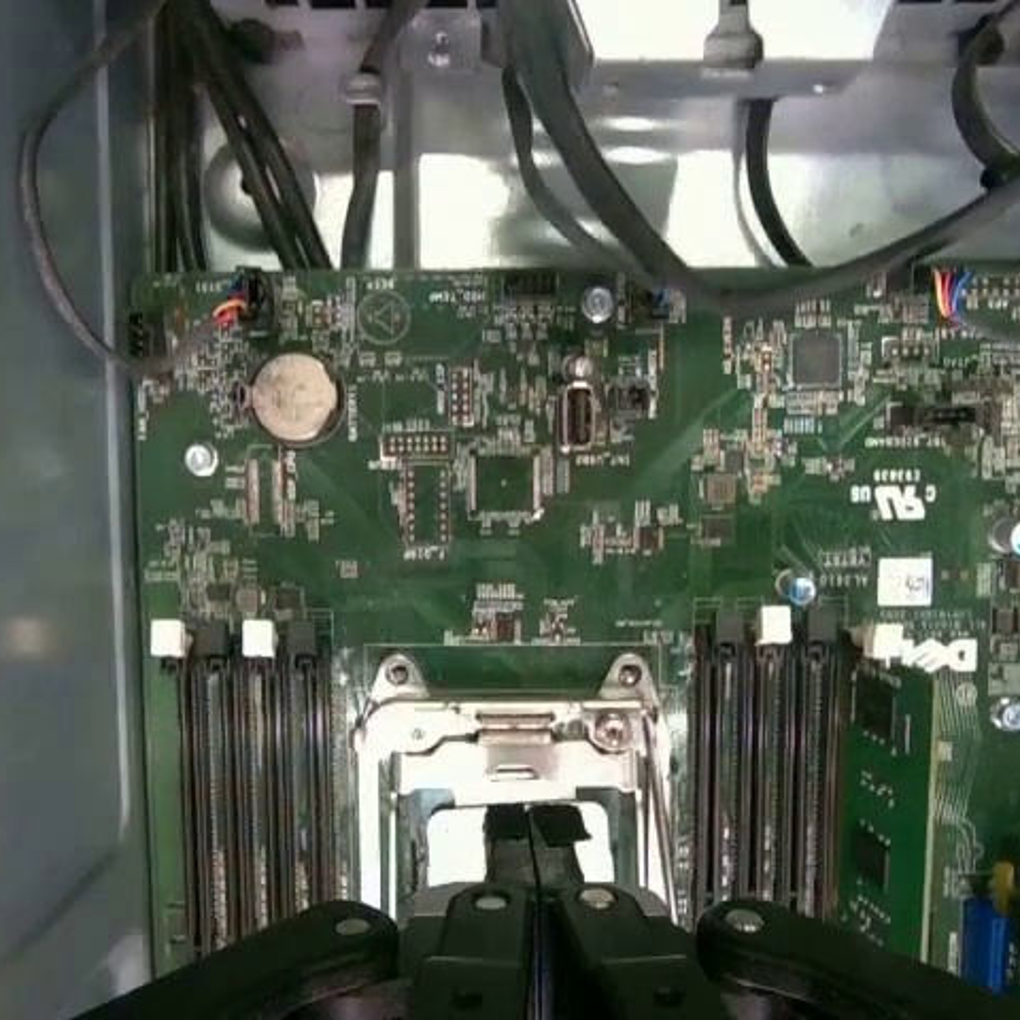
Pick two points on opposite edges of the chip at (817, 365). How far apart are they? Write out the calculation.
Physical size ~ 1.3 cm
Endpoints: (817, 332), (817, 387)
Apparent size = 387 - 332 = 55 px
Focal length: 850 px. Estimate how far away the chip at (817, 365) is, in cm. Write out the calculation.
Distance = focal length * physical size / apparent size = 850 * 1.3 / 55 = 20.1 cm
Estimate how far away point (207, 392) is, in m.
0.201
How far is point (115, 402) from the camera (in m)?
0.195
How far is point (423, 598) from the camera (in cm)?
20.3
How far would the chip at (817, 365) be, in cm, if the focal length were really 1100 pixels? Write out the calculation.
Distance = focal length * physical size / apparent size = 1100 * 1.3 / 55 = 26.0 cm
